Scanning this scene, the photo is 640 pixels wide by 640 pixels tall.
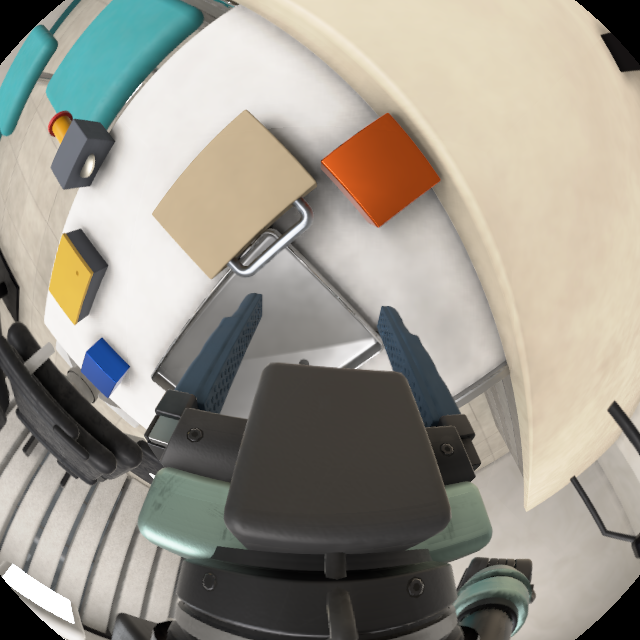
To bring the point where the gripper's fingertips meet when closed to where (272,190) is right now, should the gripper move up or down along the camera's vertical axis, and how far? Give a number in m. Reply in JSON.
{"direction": "up", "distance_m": 0.106}

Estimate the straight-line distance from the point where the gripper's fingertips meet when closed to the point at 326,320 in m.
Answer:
0.14

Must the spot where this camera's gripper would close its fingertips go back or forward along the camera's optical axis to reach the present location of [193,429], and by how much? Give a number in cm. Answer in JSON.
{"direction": "back", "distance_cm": 11.5}

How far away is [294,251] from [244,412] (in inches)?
11.31

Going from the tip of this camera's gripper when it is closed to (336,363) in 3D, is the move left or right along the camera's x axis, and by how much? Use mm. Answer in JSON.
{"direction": "right", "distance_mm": 22}

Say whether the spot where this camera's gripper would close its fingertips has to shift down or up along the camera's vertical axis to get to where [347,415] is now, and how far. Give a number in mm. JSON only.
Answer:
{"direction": "down", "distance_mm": 23}

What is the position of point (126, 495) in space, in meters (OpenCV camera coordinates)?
(-3.032, 2.750, 2.300)

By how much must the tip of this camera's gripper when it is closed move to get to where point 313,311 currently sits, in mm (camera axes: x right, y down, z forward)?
(-9, -4, 130)

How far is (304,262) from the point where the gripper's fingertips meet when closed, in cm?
10.1

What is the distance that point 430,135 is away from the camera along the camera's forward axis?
0.15 meters

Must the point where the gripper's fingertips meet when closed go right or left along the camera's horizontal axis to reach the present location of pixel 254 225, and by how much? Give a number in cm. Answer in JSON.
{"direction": "left", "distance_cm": 6.0}

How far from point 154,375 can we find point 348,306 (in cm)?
33.7

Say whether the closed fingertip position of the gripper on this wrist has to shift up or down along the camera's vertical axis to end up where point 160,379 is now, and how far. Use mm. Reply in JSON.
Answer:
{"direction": "down", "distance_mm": 108}

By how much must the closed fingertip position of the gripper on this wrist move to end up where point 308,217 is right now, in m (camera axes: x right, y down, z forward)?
(-0.011, -0.087, 0.044)

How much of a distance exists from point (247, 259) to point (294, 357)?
144mm

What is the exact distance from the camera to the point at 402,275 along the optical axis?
0.28m

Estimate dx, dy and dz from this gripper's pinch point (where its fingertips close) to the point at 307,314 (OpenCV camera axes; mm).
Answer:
(-16, 0, 132)

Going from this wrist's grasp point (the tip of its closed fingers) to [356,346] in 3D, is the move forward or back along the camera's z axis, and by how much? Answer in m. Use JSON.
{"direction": "forward", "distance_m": 0.154}

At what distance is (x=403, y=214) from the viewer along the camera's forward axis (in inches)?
9.67

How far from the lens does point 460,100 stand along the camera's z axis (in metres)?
0.13
